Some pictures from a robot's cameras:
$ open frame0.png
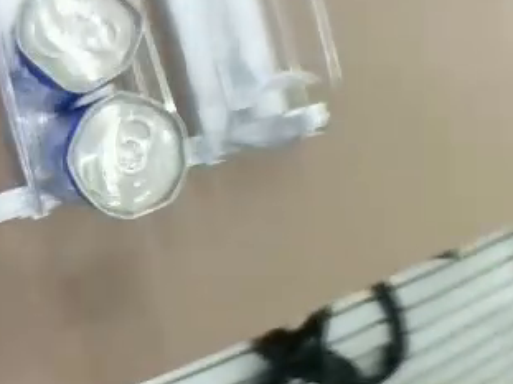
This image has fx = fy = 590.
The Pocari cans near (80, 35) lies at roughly 9.0 inches from the camera.
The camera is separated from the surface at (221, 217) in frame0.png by 16.2 inches.
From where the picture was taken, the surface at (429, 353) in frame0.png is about 26.7 inches away.
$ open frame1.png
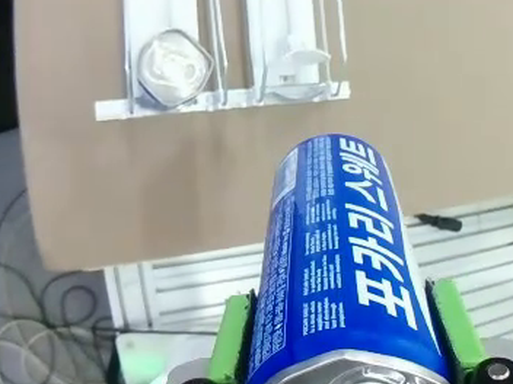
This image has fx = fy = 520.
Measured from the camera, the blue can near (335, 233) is 5.6 inches away.
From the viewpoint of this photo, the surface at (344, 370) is 4.2 inches away.
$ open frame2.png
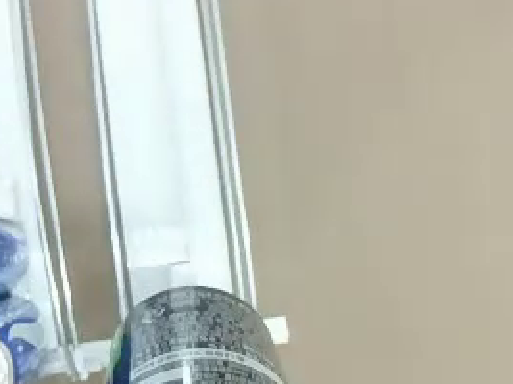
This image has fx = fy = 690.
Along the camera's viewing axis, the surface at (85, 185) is 17.1 inches out.
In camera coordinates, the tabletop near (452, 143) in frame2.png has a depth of 19.1 inches.
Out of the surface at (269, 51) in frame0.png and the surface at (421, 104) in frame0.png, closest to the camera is the surface at (269, 51) in frame0.png.
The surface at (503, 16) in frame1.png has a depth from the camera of 21.9 inches.
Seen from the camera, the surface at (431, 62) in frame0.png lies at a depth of 19.0 inches.
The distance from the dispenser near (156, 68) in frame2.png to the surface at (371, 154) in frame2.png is 6.1 inches.
